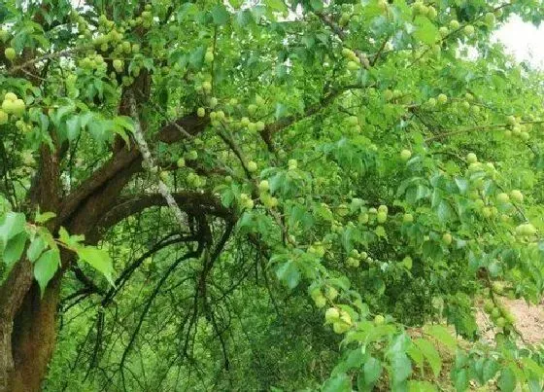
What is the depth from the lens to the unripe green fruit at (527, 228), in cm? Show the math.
Edge pixels: (515, 229), (536, 229)
Real size parallel to the image plane ~ 7.0 cm
Apparent size = 536 - 515 = 21 px
Focal length ~ 680 px
Distance from the camera = focal length * real size / apparent size = 680 * 7.0 / 21 = 226.7 cm
